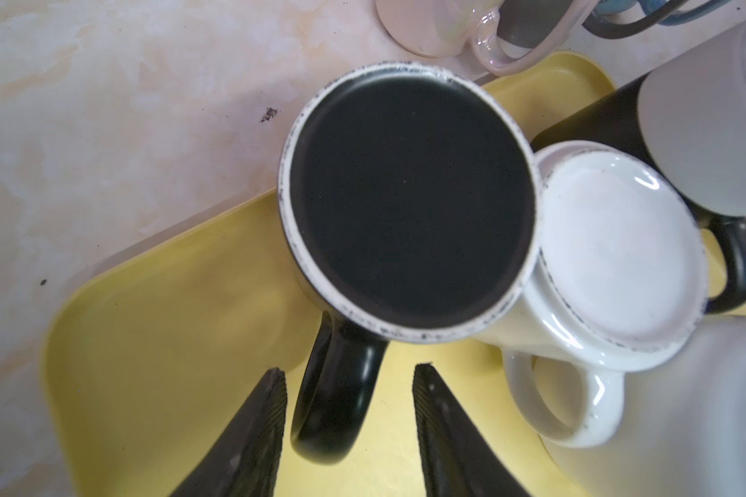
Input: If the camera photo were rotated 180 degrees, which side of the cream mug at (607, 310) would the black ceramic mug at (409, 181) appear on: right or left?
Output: Right.
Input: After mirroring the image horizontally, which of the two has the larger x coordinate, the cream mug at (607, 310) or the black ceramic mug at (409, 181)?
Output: The black ceramic mug.
